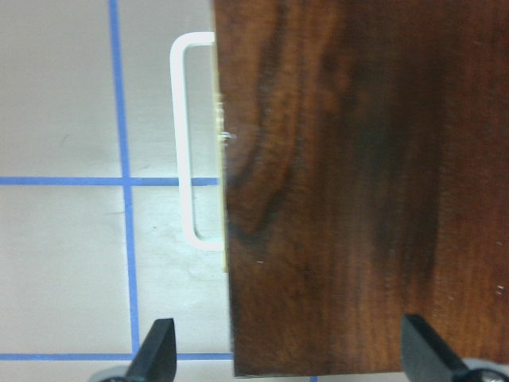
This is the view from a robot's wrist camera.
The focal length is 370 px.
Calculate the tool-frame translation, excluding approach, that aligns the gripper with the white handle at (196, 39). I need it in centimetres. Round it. Left 8 cm, up 20 cm.
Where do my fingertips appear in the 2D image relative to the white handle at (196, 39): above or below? Below.
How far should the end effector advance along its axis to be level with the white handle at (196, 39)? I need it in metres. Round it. 0.29 m.
